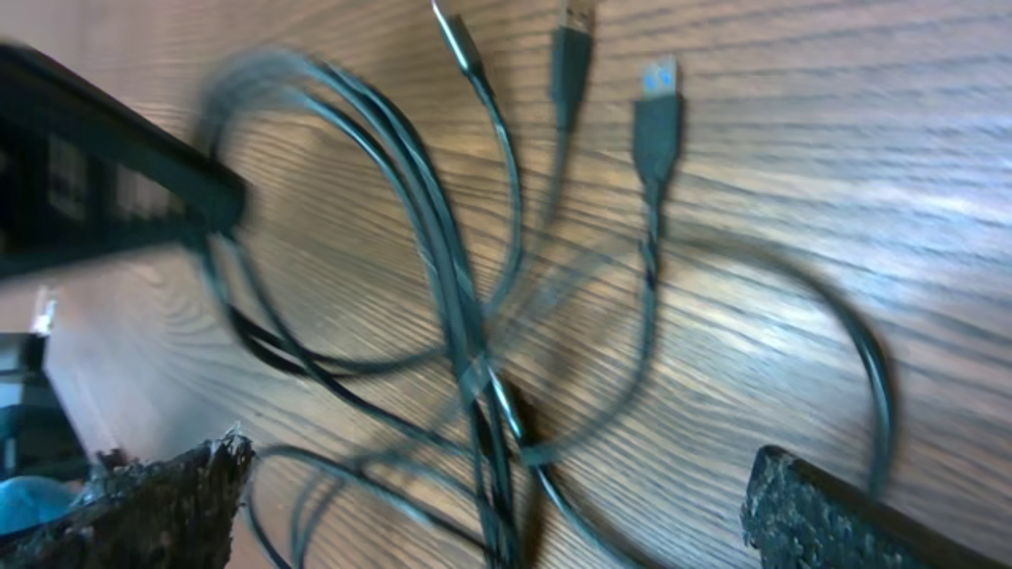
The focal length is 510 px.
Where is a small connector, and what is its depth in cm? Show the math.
Location: (658, 108)
Edges: (657, 62), (657, 204)
Span in the image = 204 - 62 = 142 px
True span: about 5.1 cm
Distance = focal length * true span / span in the image = 510 * 5.1 / 142 = 18.3 cm
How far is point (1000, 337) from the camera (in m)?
0.122
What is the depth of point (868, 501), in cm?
7.1
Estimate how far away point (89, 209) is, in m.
0.142
